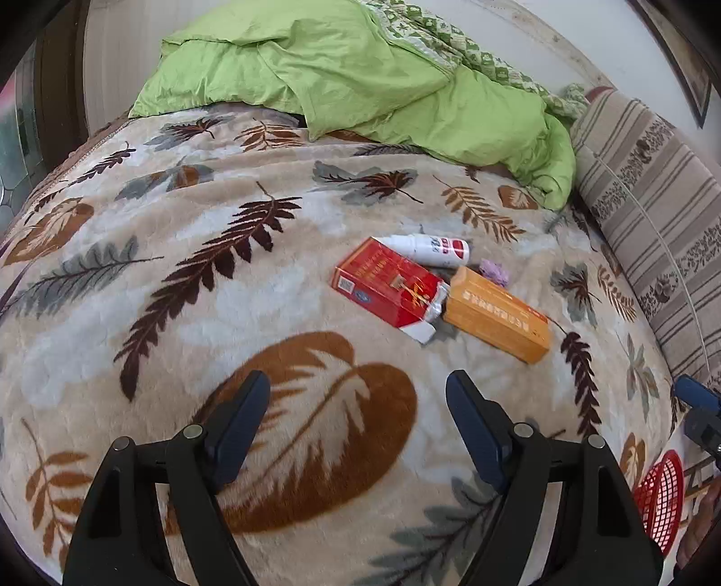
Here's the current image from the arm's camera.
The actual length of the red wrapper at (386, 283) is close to 8.5 cm.
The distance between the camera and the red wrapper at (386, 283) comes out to 21.2 cm.
